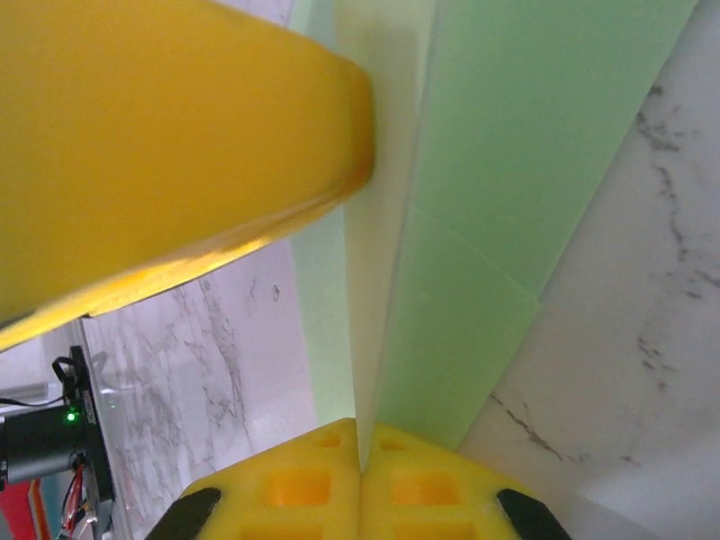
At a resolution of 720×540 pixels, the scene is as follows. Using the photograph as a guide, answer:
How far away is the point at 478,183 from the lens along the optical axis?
7.3cm

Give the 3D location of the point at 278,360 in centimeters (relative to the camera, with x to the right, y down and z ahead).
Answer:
(-2.5, 2.6, 13.5)

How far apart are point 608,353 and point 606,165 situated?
1.02 inches

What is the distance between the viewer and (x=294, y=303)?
127mm

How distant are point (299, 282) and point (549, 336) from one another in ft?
0.240

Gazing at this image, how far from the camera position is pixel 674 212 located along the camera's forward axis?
0.179 feet

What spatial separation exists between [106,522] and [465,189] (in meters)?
0.440

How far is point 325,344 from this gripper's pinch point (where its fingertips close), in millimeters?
30

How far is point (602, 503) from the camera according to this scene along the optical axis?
0.062 metres

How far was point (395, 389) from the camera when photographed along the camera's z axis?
0.295 ft

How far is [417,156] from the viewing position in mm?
80

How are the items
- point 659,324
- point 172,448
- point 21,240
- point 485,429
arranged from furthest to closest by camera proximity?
point 172,448 → point 485,429 → point 659,324 → point 21,240

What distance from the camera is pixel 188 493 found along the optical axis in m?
0.063

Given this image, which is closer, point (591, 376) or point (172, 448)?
point (591, 376)

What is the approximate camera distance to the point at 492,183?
0.234 ft

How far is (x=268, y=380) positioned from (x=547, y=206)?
0.104 metres

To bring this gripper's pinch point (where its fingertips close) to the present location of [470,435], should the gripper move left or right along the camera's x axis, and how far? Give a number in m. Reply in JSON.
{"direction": "right", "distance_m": 0.019}

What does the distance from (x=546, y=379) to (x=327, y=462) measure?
37 millimetres

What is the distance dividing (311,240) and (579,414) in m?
0.076

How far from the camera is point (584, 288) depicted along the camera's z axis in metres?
0.063

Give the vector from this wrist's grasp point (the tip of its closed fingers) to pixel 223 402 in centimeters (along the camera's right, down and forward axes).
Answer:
(-5.3, 1.3, 7.7)

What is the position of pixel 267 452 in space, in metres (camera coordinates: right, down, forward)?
(-0.016, 0.030, 0.075)

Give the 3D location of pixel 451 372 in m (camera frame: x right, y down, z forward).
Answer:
(0.017, 0.018, 0.081)

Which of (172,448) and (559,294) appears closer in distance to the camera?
(559,294)

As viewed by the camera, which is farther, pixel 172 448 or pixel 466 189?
pixel 172 448

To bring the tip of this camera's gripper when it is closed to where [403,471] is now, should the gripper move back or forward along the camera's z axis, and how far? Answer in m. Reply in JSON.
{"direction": "back", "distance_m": 0.023}

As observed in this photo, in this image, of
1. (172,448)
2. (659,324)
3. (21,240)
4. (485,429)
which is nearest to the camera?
(21,240)
